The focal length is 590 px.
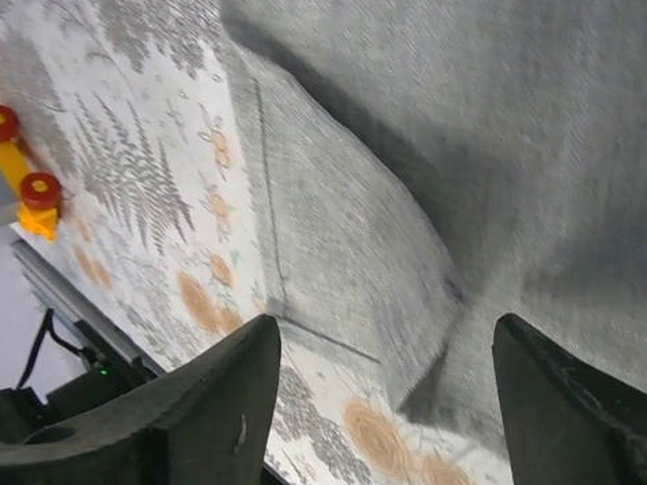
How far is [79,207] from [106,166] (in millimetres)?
104

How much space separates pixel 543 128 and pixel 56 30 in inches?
11.85

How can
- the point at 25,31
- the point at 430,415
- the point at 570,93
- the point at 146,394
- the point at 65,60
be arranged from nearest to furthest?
the point at 146,394 → the point at 570,93 → the point at 430,415 → the point at 65,60 → the point at 25,31

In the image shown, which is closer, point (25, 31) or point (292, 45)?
point (292, 45)

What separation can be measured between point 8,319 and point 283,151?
74.1 cm

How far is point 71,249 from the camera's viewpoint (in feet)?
1.782

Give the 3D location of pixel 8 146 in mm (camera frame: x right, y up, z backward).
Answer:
(-242, 75, -485)

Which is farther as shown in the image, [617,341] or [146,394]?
[617,341]

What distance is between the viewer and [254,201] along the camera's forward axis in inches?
9.52

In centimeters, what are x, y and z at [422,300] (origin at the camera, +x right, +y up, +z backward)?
(3.0, -1.8, -17.8)

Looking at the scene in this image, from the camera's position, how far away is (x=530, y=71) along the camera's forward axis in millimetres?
125

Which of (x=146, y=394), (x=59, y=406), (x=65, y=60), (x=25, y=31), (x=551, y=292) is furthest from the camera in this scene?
(x=59, y=406)

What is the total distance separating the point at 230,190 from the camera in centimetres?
26.2

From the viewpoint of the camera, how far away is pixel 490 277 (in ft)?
0.521

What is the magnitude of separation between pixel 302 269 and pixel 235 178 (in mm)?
51

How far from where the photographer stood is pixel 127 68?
0.289 meters

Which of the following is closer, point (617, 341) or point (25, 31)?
point (617, 341)

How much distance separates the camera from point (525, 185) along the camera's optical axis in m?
0.137

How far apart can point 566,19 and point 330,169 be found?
9.1 cm

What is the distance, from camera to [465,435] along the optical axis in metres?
0.201

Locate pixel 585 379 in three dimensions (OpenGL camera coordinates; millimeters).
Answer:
(43, -23, -92)

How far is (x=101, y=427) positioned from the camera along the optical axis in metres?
0.082

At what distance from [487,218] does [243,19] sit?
0.108 m
